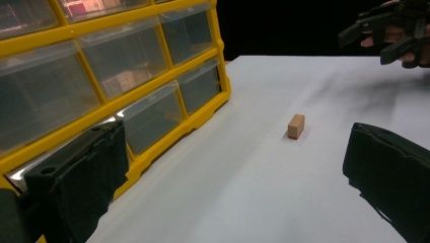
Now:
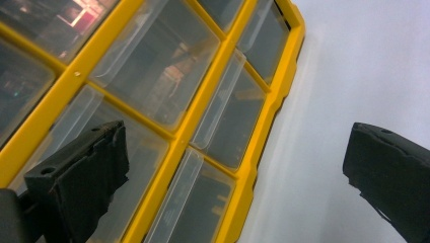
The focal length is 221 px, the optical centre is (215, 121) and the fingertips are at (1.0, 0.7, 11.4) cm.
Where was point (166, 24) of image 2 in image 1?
[140, 40]
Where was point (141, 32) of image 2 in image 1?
[121, 34]
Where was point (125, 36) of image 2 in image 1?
[111, 31]
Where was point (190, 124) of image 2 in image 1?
[120, 102]
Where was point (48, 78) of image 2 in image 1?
[52, 22]
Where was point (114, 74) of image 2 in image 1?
[92, 44]
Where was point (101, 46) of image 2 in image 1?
[95, 27]
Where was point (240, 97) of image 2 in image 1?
[167, 116]
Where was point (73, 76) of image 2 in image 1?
[68, 31]
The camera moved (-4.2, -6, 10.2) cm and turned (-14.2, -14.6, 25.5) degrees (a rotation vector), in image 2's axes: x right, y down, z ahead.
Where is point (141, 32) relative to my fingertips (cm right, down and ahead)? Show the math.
Same point in image 1: (121, 34)
Lens distortion: small, but the shift is too small to rely on once the turn is undone
Estimated depth ~ 16.5 cm
Right of the camera = (x - centre x) * depth / focal length = (141 - 215) * 16.5 / 221 = -5.5 cm
Down from the camera = (y - centre y) * depth / focal length = (32 - 121) * 16.5 / 221 = -6.6 cm
From the fingertips = (right, down, depth) - fingertips = (-5.5, -6.6, 16.5) - (1.0, 0.7, 11.4) = (-6.5, -7.3, 5.1) cm
Between the fingers? no
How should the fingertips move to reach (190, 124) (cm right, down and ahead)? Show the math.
Same point in image 1: (120, 102)
Lens distortion: small
Corrected for the turn = (120, 102) rotated by (14.2, 14.6, -25.5) degrees = (167, 80)
Shift in y = 80 - 124 = -44 px
Pixels from centre = 80 - 121 = -41 px
Depth = (focal length * move down - pixels from centre * move ahead) / shift = (221 * (-6) - (-41) * 10.2) / (-44) = (-1326 - (-418.2)) / (-44) = -907.8 / (-44) = 20.6 cm
Right of the camera = (x - centre x) * depth / focal length = (190 - 215) * 20.6 / 221 = -2.3 cm
Down from the camera = (y - centre y) * depth / focal length = (124 - 121) * 20.6 / 221 = 0.3 cm
From the fingertips = (right, down, depth) - fingertips = (-2.3, 0.3, 20.6) - (1.0, 0.7, 11.4) = (-3.3, -0.4, 9.2) cm
Between the fingers? no
